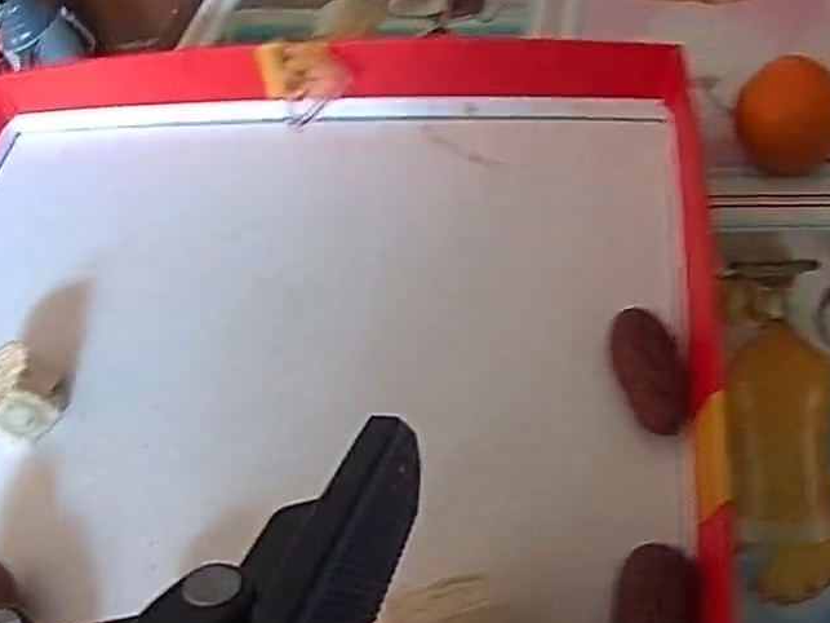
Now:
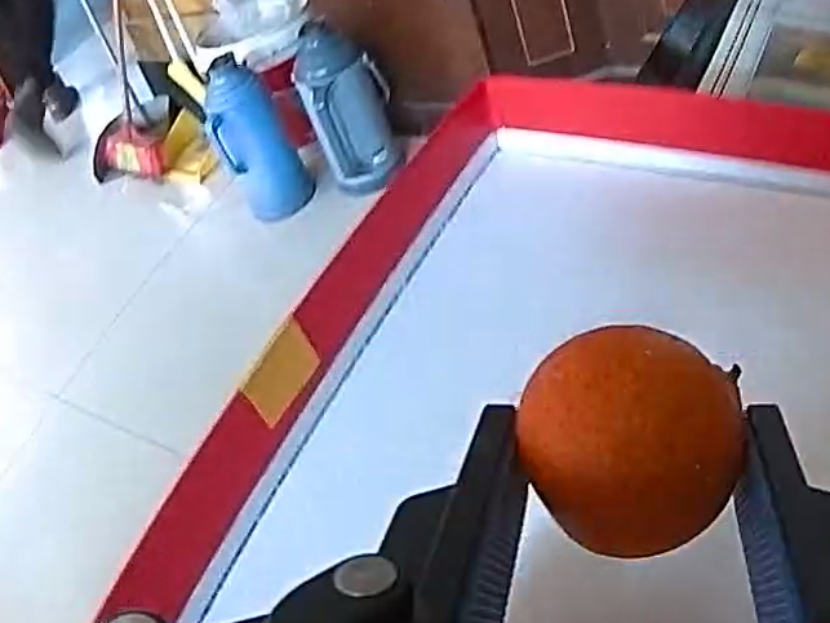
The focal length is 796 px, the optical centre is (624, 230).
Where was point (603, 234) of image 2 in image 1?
[79, 197]
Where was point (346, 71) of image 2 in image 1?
[47, 30]
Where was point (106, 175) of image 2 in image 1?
out of view
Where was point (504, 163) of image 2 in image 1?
[21, 146]
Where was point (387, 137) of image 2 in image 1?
hidden
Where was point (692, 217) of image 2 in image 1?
[145, 166]
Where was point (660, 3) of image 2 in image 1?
out of view
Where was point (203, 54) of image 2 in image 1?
out of view
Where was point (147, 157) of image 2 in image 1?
out of view
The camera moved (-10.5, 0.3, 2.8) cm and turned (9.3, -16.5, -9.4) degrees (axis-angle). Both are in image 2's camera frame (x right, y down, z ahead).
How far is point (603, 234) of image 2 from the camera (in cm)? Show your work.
Match in image 1: (79, 197)
Lens distortion: too large to triangulate
Estimated depth: about 23.7 cm
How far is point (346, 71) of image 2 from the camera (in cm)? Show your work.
Match in image 1: (47, 30)
Lens distortion: too large to triangulate
Estimated depth: about 144.8 cm
